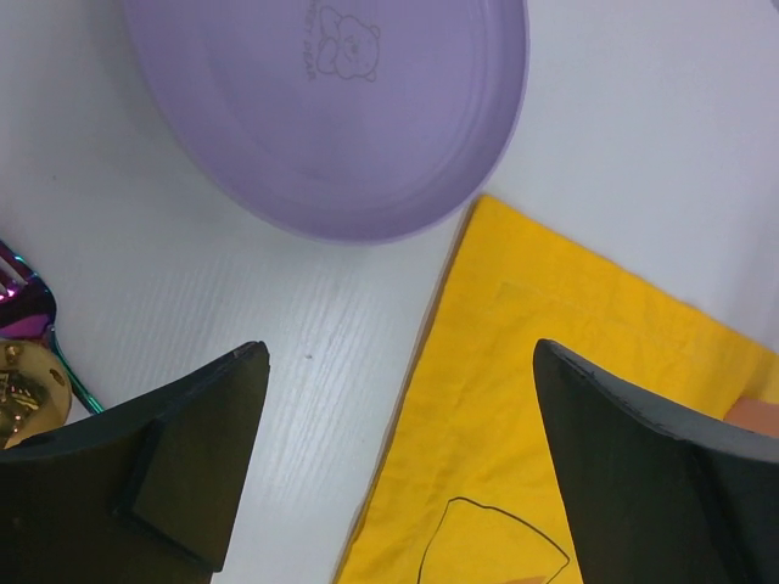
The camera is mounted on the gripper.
Q: Is the gripper to the left of the fork in the image?
A: Nope
Q: To center the gripper on the plate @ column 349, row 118, go left or right? Tell me briefly.
A: Looks like left.
Q: What distance along the pointing axis separates the jaws from the plate? Answer in a sentence.
A: I'd say 0.146 m.
